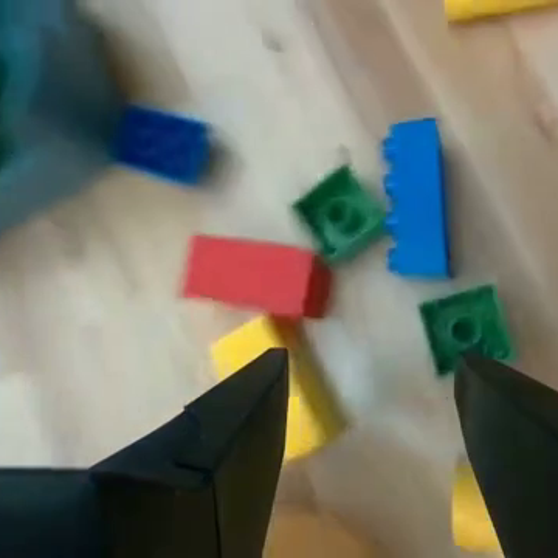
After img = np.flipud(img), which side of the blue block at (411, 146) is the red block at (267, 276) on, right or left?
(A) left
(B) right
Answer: (A) left
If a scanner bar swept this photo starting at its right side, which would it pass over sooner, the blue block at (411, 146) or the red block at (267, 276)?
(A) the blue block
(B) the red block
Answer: (A) the blue block
